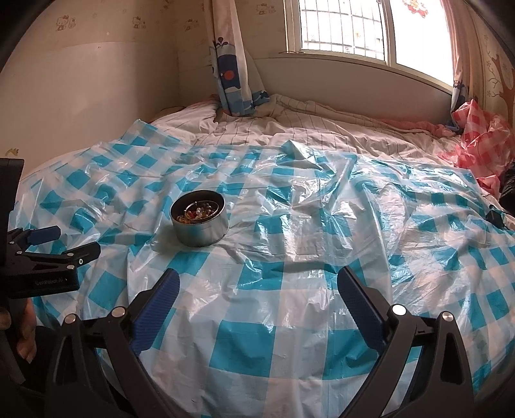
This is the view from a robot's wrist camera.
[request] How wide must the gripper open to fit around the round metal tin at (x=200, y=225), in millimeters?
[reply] 88 millimeters
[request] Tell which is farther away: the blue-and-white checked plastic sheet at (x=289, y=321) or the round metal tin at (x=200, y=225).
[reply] the round metal tin
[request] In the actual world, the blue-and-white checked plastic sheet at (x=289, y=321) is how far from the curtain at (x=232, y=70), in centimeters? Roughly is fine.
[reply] 110 centimeters
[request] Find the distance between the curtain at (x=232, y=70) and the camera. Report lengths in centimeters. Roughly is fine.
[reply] 83 centimeters
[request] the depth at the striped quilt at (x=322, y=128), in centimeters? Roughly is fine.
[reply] 82 centimeters
